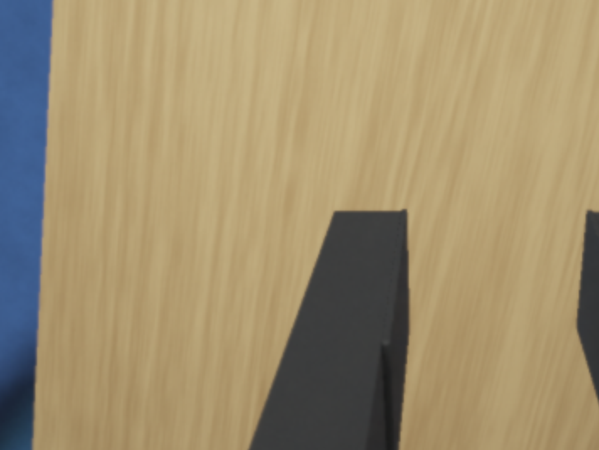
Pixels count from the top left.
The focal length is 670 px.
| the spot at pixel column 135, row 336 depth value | 20.2in |
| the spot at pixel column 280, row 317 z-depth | 19.3in |
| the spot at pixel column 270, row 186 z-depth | 18.0in |
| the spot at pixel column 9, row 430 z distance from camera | 53.6in |
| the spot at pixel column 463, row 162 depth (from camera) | 16.9in |
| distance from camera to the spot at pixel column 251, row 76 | 17.0in |
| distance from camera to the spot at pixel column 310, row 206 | 18.0in |
